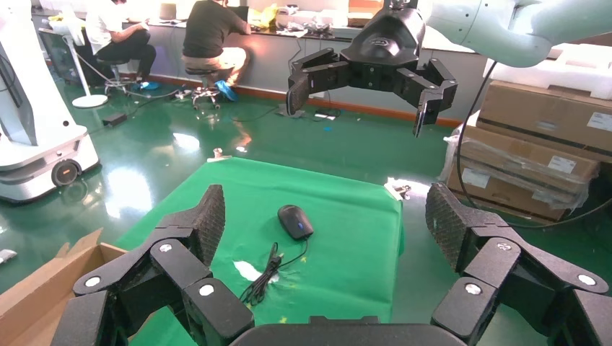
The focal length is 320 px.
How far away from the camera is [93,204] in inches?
77.94

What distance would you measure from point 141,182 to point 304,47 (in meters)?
2.002

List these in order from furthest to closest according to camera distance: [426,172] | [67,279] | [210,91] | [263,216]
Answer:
[210,91] → [426,172] → [263,216] → [67,279]

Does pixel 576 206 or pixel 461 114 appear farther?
pixel 461 114

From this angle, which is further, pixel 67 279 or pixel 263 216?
pixel 263 216

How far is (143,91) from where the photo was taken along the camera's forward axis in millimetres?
3681

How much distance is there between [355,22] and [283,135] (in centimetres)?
129.4

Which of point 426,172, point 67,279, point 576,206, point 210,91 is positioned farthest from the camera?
point 210,91

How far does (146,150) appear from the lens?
257.1cm

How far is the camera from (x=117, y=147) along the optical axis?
8.458 ft

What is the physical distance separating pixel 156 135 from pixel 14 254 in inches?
55.18

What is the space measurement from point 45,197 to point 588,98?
316.9 centimetres

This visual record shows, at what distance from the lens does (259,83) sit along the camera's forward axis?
3.561 m

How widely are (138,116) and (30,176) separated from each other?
4.346 feet

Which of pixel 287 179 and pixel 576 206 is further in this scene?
pixel 576 206

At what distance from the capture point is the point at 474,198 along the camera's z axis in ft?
6.460

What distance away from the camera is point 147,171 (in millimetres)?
2321

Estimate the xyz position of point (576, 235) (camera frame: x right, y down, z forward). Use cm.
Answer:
(153.5, 33.3, 176.7)

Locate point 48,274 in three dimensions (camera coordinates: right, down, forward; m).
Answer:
(-0.455, 0.173, 0.548)

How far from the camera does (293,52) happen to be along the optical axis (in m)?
3.225

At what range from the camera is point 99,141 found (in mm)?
2654

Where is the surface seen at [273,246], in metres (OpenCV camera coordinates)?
(-0.073, 0.152, 0.682)

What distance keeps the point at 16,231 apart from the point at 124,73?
2574 millimetres
